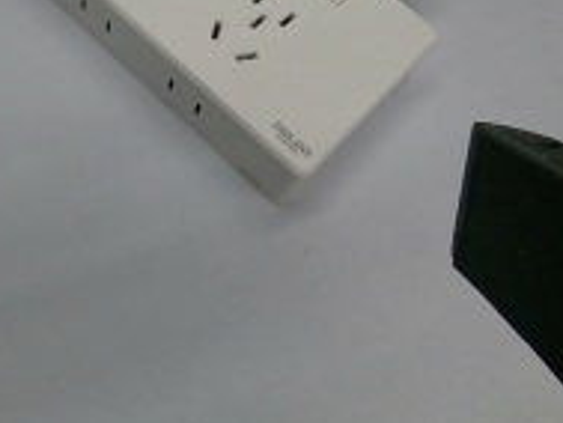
In the real scene, the spot at pixel (460, 132) and the spot at pixel (352, 269) are separated by 7.7 centimetres, point to point.
The camera sees the spot at pixel (218, 335) at a depth of 20.7 centimetres.
The distance from the camera to the spot at pixel (367, 242) is 23.5 centimetres.
